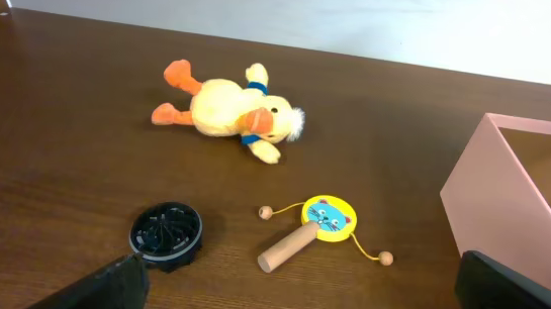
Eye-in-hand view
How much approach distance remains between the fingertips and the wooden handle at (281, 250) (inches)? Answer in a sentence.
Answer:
The forward offset of the wooden handle at (281, 250) from the gripper's fingertips along the gripper's axis is 4.8 inches.
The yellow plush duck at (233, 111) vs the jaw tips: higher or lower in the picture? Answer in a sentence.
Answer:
The yellow plush duck at (233, 111) is higher in the picture.
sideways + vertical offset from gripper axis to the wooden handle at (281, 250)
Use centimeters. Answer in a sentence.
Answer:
Aligning the claw with the wooden handle at (281, 250) in the end effector's frame takes 1.7 centimeters to the left and 10.4 centimeters down.
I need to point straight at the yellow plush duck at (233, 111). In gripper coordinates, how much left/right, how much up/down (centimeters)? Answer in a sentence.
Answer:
The alignment correction needed for the yellow plush duck at (233, 111) in the gripper's own frame is 7.3 centimeters to the left and 3.7 centimeters down.
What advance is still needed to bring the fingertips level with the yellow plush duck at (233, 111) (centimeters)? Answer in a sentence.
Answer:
Measured along the approach axis, the fingertips are short of the yellow plush duck at (233, 111) by 25.1 centimeters.
